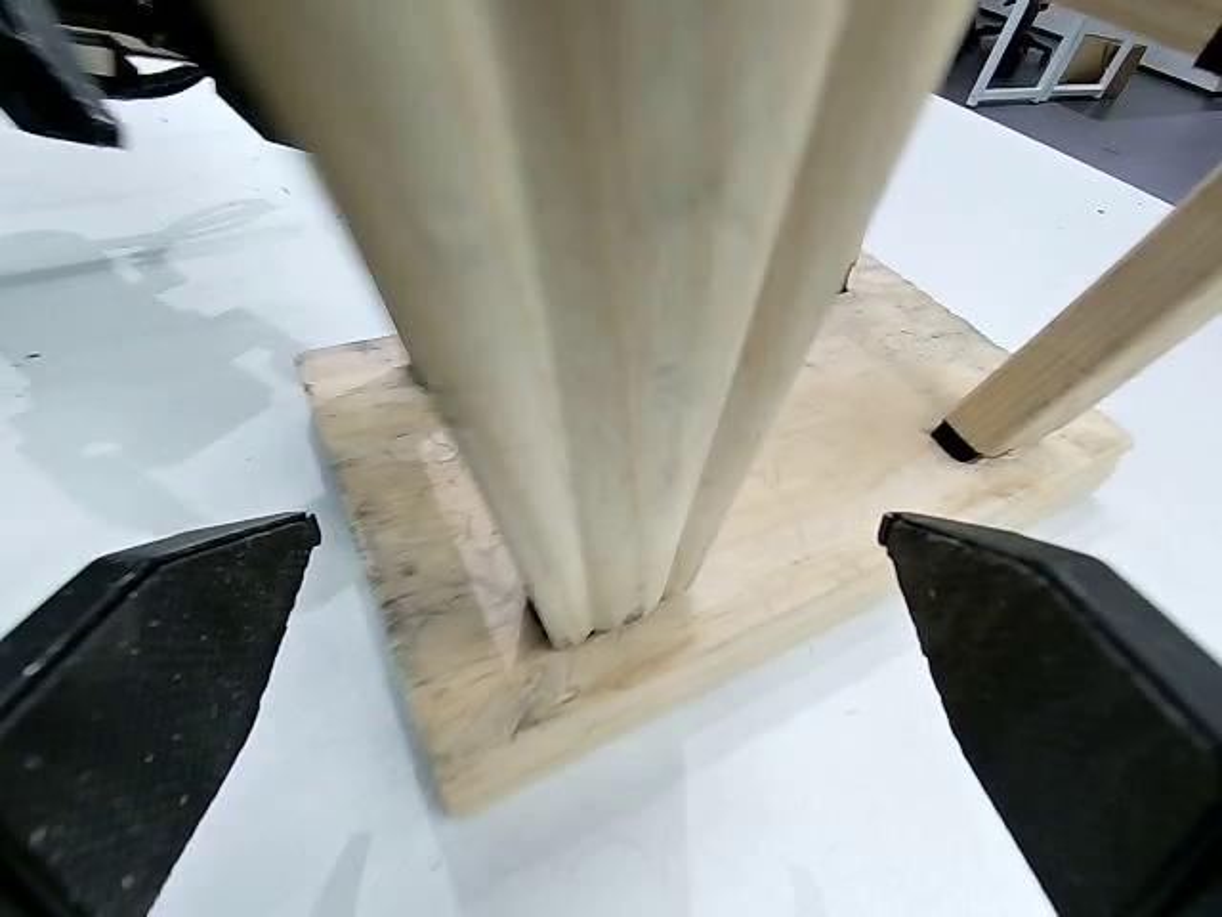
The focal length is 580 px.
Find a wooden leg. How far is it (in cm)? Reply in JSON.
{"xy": [1159, 295], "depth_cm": 13.1}
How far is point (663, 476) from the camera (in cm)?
8.0
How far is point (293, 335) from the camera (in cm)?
22.4
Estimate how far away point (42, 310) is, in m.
0.222
